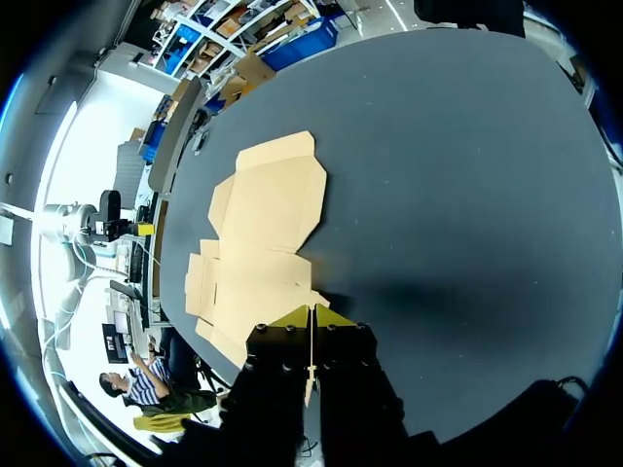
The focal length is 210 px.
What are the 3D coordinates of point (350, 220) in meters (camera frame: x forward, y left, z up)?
(0.225, -0.041, 0.015)

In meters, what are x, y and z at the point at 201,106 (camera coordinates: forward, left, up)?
(1.722, 1.270, 1.434)

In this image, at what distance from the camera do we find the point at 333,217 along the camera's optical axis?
0.782ft

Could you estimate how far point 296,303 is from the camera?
24.7 centimetres

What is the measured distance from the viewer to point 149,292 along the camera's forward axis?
3.334 feet

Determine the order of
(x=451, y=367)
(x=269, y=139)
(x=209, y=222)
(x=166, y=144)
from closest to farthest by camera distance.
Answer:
(x=451, y=367), (x=269, y=139), (x=209, y=222), (x=166, y=144)

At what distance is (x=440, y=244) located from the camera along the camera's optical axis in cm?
16.7

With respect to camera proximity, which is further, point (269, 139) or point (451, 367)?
point (269, 139)

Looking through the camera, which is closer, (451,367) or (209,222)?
(451,367)

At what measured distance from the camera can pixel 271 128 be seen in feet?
1.129

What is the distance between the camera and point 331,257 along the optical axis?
0.758 ft

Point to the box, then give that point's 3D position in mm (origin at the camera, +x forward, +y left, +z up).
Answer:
[262,233], at (301, 77, 0)

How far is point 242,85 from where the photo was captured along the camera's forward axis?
156.2cm

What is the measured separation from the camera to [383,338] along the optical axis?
0.181m

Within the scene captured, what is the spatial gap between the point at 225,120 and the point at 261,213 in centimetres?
39.7

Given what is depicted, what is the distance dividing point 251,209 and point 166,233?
0.531 meters

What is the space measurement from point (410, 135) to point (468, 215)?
11.1 centimetres

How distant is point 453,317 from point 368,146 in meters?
0.210
